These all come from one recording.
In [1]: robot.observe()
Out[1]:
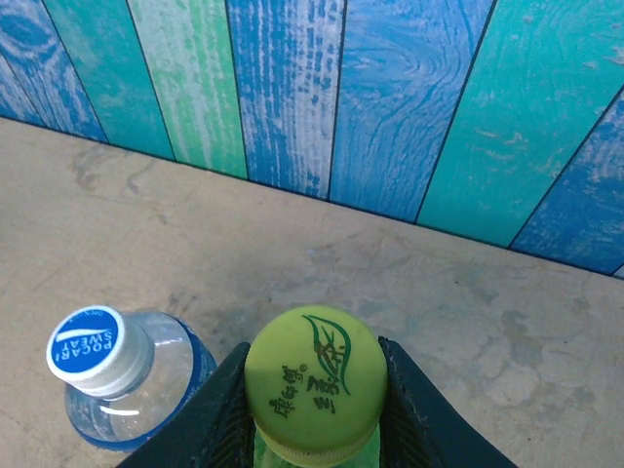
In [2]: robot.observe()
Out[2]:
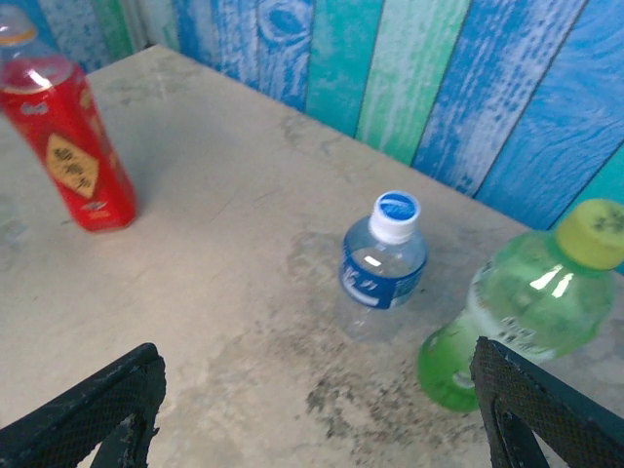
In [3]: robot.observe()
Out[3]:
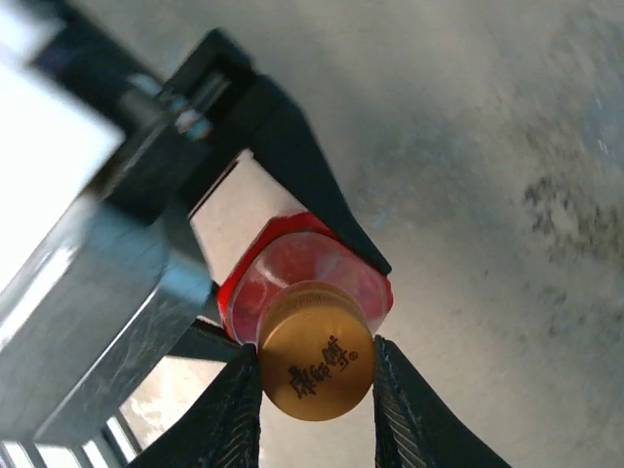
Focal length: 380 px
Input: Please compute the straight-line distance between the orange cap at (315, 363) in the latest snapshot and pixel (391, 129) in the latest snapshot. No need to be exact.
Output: 0.28 m
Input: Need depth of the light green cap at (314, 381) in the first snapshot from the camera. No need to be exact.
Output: 0.08 m
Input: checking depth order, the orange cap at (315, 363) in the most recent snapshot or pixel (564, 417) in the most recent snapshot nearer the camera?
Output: the orange cap at (315, 363) in the most recent snapshot
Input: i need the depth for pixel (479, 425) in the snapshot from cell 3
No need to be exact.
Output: 0.31 m
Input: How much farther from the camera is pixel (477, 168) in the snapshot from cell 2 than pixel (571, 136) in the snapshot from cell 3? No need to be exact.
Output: 0.15 m
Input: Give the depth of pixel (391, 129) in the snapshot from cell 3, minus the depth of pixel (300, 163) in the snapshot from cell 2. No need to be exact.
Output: -0.18 m
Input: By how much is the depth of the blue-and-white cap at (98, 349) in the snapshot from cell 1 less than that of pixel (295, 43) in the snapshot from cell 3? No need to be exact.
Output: 0.19 m
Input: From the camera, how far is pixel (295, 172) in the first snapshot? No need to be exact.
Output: 0.40 m
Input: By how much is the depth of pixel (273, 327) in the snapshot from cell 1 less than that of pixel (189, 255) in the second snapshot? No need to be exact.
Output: 0.33 m
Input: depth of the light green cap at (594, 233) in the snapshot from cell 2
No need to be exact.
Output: 0.17 m
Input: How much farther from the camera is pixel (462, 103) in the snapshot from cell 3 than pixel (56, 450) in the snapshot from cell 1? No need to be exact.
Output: 0.07 m
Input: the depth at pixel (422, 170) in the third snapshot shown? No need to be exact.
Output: 0.33 m
